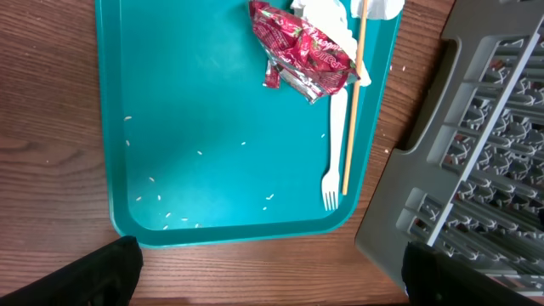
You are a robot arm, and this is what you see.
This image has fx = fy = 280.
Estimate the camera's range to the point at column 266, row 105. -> 0.308m, roughly.
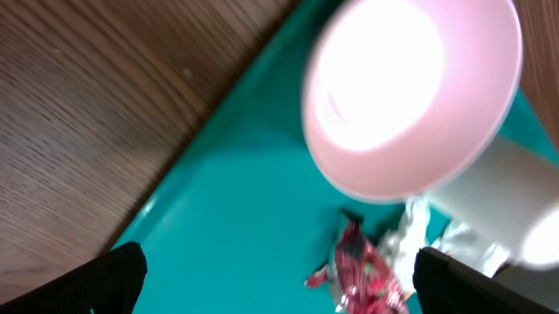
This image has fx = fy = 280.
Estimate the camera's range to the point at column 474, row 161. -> 0.195m, roughly.
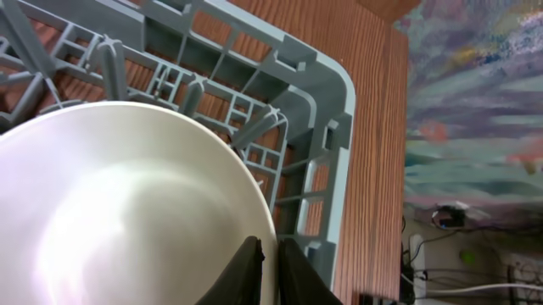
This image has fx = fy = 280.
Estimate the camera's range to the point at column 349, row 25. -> 0.396m, roughly.
